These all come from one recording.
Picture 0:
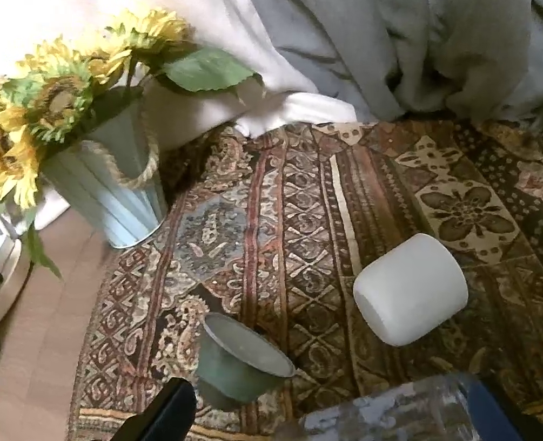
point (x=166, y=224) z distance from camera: 410 mm
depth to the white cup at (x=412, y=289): 200 mm
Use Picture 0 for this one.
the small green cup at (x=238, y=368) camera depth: 186 mm
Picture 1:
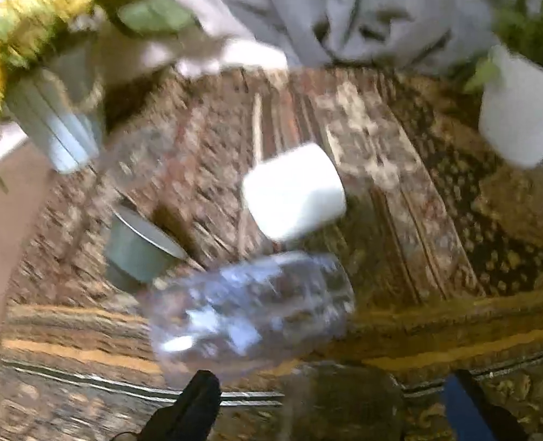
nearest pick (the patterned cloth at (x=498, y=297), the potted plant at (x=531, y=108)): the patterned cloth
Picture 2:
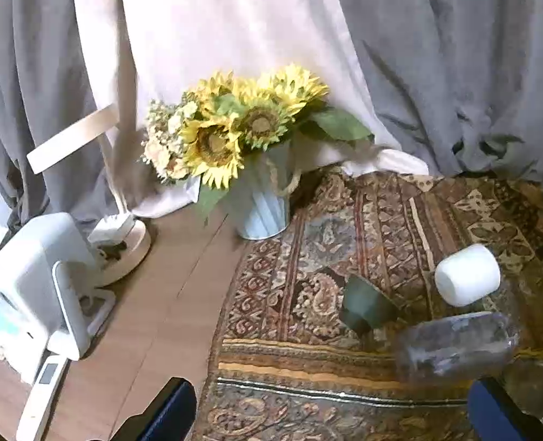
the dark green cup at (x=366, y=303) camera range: 337 mm
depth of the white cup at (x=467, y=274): 334 mm
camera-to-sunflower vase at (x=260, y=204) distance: 523 mm
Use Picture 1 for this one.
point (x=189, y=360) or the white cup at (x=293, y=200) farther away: the white cup at (x=293, y=200)
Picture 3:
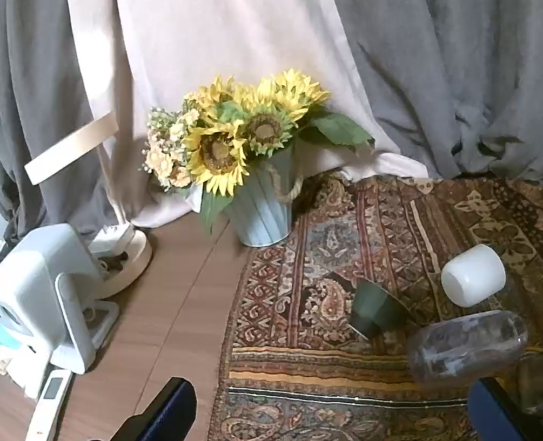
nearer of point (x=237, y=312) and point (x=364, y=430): point (x=364, y=430)
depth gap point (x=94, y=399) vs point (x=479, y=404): 290 mm
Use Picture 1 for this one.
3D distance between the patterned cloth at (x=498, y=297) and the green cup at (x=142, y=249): 296 mm
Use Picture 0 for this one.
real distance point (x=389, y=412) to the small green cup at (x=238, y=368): 93 mm
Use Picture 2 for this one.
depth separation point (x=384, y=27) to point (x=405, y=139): 174 mm
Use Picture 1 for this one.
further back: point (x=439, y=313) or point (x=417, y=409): point (x=439, y=313)
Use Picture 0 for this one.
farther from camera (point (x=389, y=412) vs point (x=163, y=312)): point (x=163, y=312)
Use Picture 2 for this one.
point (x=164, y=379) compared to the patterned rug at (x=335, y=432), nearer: the patterned rug at (x=335, y=432)
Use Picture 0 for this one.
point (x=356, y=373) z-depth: 219 mm
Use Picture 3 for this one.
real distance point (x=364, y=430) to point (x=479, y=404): 235 mm
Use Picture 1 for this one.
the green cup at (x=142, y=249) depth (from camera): 231 mm
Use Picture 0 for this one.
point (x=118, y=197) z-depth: 347 mm
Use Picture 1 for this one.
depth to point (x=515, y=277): 246 mm
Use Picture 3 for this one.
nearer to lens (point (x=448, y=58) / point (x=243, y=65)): point (x=448, y=58)
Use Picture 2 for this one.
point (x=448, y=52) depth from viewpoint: 424 mm
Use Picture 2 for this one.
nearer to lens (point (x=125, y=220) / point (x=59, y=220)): point (x=59, y=220)
